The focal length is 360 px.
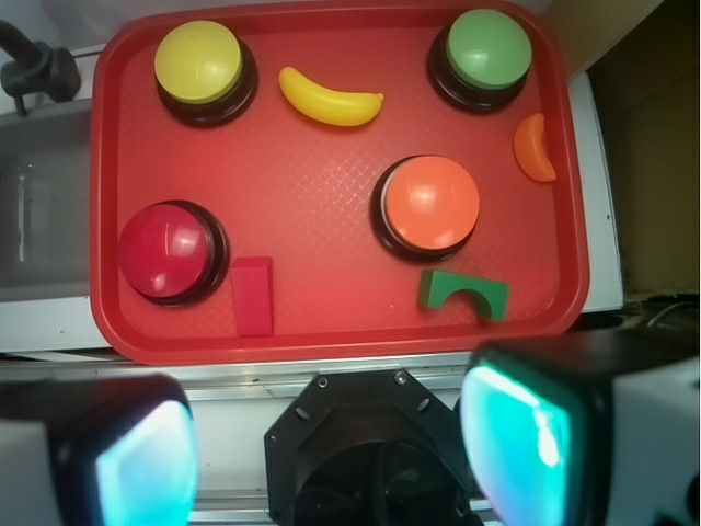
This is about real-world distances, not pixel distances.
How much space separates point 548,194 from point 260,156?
0.829ft

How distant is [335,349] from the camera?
0.28m

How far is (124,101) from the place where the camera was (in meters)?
0.31

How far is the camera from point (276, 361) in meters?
0.28

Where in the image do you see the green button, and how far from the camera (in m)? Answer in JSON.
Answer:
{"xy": [491, 49], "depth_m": 0.277}

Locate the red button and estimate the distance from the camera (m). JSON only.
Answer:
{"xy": [163, 250], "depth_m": 0.263}

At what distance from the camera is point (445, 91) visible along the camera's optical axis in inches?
11.95

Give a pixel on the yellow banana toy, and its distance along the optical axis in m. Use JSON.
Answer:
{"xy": [329, 101], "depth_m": 0.293}

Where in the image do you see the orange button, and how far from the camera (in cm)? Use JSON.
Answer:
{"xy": [431, 202], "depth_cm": 26.8}

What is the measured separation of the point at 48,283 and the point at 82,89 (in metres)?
0.18

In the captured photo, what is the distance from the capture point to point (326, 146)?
0.31 metres

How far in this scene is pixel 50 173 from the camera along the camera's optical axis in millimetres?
315

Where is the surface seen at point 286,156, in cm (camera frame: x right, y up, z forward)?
(-4.0, 9.6, 30.8)

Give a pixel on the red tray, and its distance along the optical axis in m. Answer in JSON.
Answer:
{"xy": [340, 329], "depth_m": 0.298}

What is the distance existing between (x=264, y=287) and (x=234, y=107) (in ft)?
0.50

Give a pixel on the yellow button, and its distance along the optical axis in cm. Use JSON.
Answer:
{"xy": [199, 63], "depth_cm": 27.6}

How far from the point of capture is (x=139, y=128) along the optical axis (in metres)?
0.31

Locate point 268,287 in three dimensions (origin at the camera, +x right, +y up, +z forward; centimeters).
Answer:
(-5.0, -1.5, 28.3)

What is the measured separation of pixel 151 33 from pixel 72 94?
9.5 centimetres

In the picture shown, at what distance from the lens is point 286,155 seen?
30.8cm
